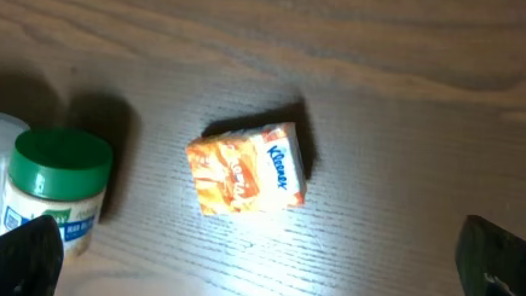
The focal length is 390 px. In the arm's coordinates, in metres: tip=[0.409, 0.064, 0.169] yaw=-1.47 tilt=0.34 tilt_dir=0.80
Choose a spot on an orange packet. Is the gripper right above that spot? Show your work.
Orange packet: at (246, 162)
Spot straight below the gripper: (313, 115)
Offset right in the image ≈ -0.040 m
Offset up in the image ≈ -0.027 m
Image right, in the arm's axes = (cos(yaw), sin(yaw)) = (cos(-1.47), sin(-1.47)) = (0.101, -0.995)
Image up, in the arm's axes = (-sin(yaw), cos(yaw)) = (0.995, 0.101)
Move = offset right × image right + offset up × image up = -0.040 × (0.101, -0.995) + (-0.027) × (0.995, 0.101) = (-0.031, 0.037) m
New position = tip + move = (0.409, 0.064) + (-0.031, 0.037) = (0.378, 0.101) m
Length of the move = √((-0.031)² + 0.037²) = 0.048 m
Lined up (within 0.02 m)? 0.048 ≥ 0.02, so no
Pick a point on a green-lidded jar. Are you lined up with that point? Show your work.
Green-lidded jar: at (59, 166)
Spot straight below the gripper: (313, 115)
Offset right in the image ≈ -0.160 m
Offset up in the image ≈ -0.031 m
Image right, in the arm's axes = (cos(yaw), sin(yaw)) = (cos(-1.47), sin(-1.47)) = (0.101, -0.995)
Image up, in the arm's axes = (-sin(yaw), cos(yaw)) = (0.995, 0.101)
Move = offset right × image right + offset up × image up = -0.160 × (0.101, -0.995) + (-0.031) × (0.995, 0.101) = (-0.047, 0.156) m
New position = tip + move = (0.409, 0.064) + (-0.047, 0.156) = (0.362, 0.220) m
Length of the move = √((-0.047)² + 0.156²) = 0.163 m
Lined up (within 0.02 m)? 0.163 ≥ 0.02, so no
